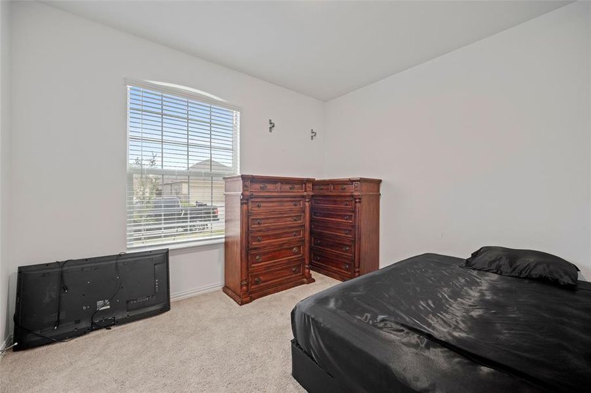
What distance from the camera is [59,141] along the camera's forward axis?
2039 millimetres

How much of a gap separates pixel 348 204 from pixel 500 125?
5.67 feet

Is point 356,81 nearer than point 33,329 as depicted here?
No

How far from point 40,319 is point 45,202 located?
0.93m

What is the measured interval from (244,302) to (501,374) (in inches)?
84.8

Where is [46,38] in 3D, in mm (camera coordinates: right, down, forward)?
(-2088, -1331, 1983)

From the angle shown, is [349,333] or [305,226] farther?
[305,226]

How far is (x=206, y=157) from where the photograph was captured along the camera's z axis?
2904 mm

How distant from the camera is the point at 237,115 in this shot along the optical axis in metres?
3.14

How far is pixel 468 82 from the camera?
253cm

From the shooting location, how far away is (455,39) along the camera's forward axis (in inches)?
95.7

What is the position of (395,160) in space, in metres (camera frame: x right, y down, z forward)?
(1.34, -0.48, 3.15)

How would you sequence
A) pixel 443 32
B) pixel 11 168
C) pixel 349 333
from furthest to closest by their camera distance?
pixel 443 32, pixel 11 168, pixel 349 333

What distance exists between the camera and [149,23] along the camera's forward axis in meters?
2.20

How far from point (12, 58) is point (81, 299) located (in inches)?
79.1

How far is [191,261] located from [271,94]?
8.18 feet

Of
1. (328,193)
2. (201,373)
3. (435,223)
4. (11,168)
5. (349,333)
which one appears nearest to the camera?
(349,333)

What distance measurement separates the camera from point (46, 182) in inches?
78.6

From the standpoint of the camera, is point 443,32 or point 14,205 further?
point 443,32

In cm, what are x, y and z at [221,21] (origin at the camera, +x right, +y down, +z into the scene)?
(-68, -161, 217)

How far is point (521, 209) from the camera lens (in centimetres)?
222

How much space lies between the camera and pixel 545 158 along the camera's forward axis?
210cm

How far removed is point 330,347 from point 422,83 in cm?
307
